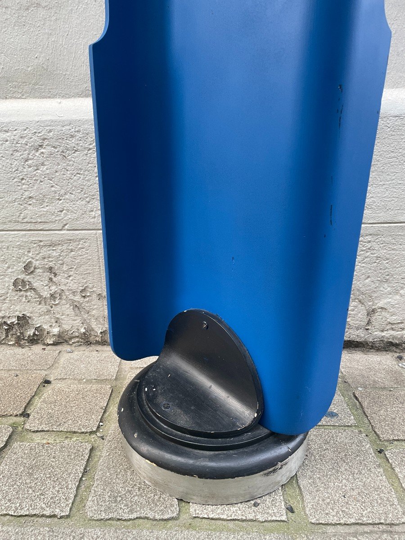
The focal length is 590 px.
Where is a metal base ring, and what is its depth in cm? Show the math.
Pixel: (202, 463)
Edge pixels: (123, 442), (293, 474)
Size in pixels = sqrt((293 - 123)^2 + (474 - 442)^2) = 173 px
Real size: about 27.1 cm
Distance = focal length * real size / size in pixels = 590 * 27.1 / 173 = 92.4 cm
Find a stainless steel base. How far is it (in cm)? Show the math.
Pixel: (215, 486)
Edge pixels: (134, 469), (288, 480)
Size in pixels = sqrt((288 - 134)^2 + (480 - 469)^2) = 154 px
Real size: about 24.2 cm
Distance = focal length * real size / size in pixels = 590 * 24.2 / 154 = 92.7 cm
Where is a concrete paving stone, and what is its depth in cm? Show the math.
Pixel: (124, 488)
Edge pixels: (99, 464), (155, 519)
Size in pixels = sqrt((155 - 99)^2 + (519 - 464)^2) = 78 px
Real size: about 12.5 cm
Distance = focal length * real size / size in pixels = 590 * 12.5 / 78 = 94.6 cm
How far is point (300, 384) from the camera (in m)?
0.881
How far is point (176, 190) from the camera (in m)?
0.962
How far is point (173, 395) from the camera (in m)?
0.994
